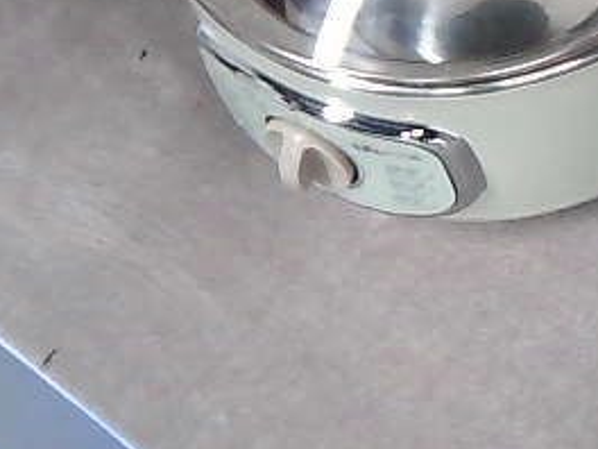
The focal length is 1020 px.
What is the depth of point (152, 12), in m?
0.52
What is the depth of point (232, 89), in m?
0.39
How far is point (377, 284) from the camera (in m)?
0.46
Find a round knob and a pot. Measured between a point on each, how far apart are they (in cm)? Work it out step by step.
Round knob: at (309, 162), depth ~ 38.0 cm
Pot: at (547, 3), depth ~ 43.0 cm
Gap across the image ~ 12.2 cm
Depth gap = 43.0 - 38.0 = 5.0 cm
Distance = sqrt(gap across the image**2 + depth gap**2) = sqrt(12.2**2 + 5.0**2) = 13.2 cm
